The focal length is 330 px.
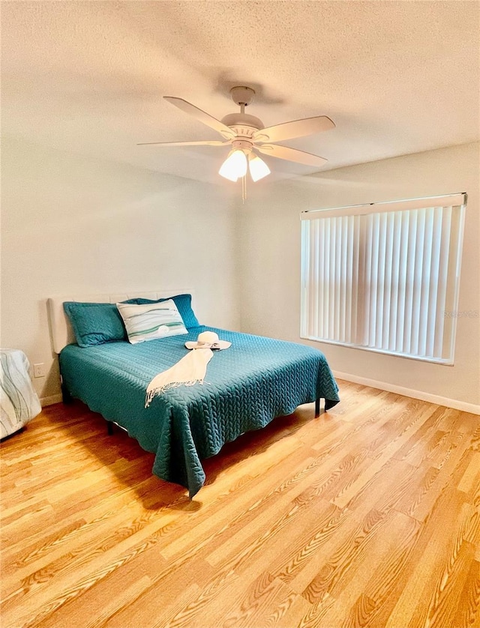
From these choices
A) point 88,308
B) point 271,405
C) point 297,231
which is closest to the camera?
point 271,405

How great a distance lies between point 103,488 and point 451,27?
2.86m

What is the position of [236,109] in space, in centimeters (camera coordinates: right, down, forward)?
(-2, -134, 215)

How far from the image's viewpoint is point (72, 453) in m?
2.30

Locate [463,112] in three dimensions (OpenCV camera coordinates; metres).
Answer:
(1.46, -1.32, 2.14)

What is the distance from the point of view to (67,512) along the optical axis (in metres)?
1.74

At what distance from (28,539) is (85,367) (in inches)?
48.6

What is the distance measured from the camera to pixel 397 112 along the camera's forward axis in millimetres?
2158

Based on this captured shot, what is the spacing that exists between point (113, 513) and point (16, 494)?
0.63 metres

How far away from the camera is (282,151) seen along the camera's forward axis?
2.10 m

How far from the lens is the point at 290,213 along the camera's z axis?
154 inches

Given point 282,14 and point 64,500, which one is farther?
point 64,500

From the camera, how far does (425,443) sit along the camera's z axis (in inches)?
94.3

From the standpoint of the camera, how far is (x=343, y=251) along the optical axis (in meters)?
3.53

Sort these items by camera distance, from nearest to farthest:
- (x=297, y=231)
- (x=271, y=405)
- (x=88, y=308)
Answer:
(x=271, y=405)
(x=88, y=308)
(x=297, y=231)

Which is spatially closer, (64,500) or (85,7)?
(85,7)

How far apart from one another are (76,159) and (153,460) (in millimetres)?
2700

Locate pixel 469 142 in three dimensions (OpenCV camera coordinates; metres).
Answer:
(1.86, -1.39, 2.66)

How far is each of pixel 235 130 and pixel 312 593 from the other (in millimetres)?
2228

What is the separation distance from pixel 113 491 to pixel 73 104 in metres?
2.38

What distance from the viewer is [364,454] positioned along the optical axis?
7.40ft

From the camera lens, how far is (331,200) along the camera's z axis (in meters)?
3.54

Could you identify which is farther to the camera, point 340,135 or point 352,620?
point 340,135
